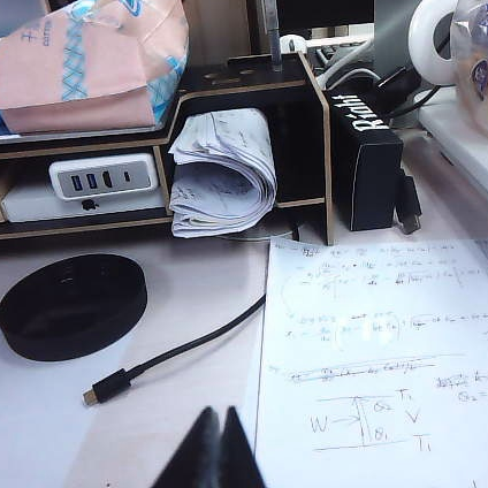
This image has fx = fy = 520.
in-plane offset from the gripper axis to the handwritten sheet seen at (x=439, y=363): 104 mm to the right / 157 mm down
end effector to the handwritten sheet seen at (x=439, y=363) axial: 157 mm
